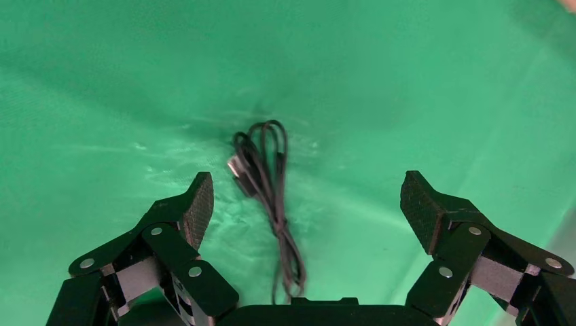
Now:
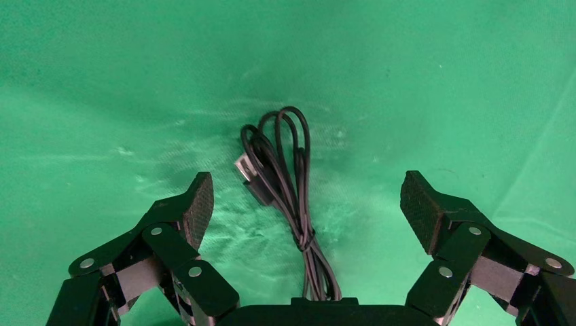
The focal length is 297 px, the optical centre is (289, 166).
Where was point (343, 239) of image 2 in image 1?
[312, 230]
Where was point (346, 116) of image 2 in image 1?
[319, 130]
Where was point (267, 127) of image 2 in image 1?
[255, 134]
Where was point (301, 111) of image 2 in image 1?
[283, 124]
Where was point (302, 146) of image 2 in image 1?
[281, 151]
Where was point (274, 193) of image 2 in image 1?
[256, 188]
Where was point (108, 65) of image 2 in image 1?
[131, 77]
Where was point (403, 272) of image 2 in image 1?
[361, 262]
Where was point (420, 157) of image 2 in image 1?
[380, 167]
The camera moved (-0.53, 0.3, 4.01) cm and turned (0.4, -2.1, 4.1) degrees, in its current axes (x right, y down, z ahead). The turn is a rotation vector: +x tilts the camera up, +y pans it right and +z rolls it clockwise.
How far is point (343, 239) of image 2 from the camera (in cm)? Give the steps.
In image 1: (312, 230)
Lens distortion: small
Corrected for the turn = (312, 230) rotated by (-0.4, 2.1, -4.1) degrees = (328, 230)
Shift in x = 328 − 343 = -15 px
Pixels from centre = 328 − 289 = 39 px
Depth = (focal length × move right − pixels from centre × move ahead) / shift = (297 × (-0.53) − 39 × 4.01) / (-15) = (-157.41 − 156.39) / (-15) = -313.8 / (-15) = 20.9 cm
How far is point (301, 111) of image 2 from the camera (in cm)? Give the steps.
In image 1: (283, 124)
Lens distortion: small
Corrected for the turn = (283, 124) rotated by (-0.4, 2.1, -4.1) degrees = (291, 126)
Shift in y = 126 − 111 = 15 px
Pixels from centre = 126 − 166 = -40 px
Depth = (focal length × move down − pixels from centre × move ahead) / shift = (297 × 0.3 − (-40) × 4.01) / 15 = (89.1 − (-160.4)) / 15 = 249.5 / 15 = 16.6 cm
